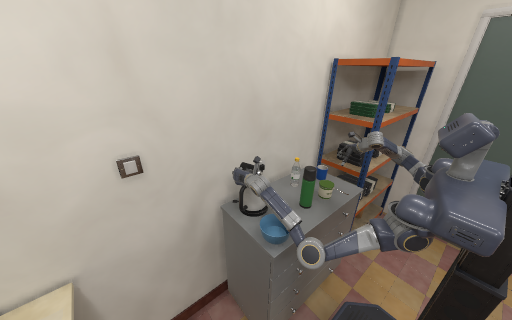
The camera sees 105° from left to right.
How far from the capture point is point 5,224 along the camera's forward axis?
2.185 feet

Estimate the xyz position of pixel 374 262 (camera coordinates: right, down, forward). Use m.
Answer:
(1.103, 0.954, 1.848)

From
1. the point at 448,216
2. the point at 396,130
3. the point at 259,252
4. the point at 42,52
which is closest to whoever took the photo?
the point at 448,216

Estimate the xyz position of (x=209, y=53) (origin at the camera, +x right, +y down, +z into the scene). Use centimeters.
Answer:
(-21.2, -48.5, 90.5)

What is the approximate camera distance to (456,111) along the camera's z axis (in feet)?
5.817

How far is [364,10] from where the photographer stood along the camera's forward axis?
60.93 inches

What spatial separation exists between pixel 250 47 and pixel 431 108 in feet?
6.284

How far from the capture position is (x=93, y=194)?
79.9 cm

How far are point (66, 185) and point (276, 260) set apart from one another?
0.915m

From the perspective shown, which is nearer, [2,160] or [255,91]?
[2,160]

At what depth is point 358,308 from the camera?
126.5 cm

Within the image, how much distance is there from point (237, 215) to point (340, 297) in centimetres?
115.6

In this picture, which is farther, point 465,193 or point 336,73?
point 336,73

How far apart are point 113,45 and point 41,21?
0.170m

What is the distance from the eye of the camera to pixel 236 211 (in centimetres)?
118.9

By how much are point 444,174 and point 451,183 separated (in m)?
0.063

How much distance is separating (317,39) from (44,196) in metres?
1.611

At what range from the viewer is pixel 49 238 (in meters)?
0.756

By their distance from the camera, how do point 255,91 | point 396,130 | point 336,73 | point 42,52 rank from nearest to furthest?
point 42,52 < point 255,91 < point 336,73 < point 396,130

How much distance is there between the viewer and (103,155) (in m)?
0.777

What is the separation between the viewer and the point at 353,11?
1.465m

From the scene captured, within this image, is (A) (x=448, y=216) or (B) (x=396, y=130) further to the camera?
(B) (x=396, y=130)

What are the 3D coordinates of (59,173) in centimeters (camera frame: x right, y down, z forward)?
(-70.3, 4.8, 71.1)
